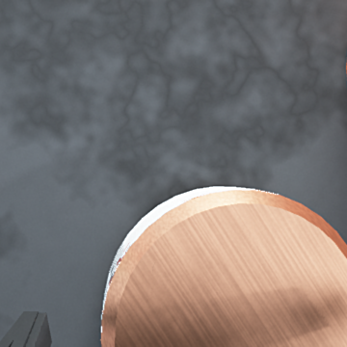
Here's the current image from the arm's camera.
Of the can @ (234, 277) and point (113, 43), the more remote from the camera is point (113, 43).
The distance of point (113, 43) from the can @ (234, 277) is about 9.4 centimeters.
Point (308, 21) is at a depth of 16.5 centimeters.
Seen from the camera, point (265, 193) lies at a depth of 13.0 centimeters.
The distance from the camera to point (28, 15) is 15.1 centimeters.
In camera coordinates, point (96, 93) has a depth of 15.4 centimeters.
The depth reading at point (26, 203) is 15.1 centimeters.
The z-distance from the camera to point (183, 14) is 15.9 centimeters.
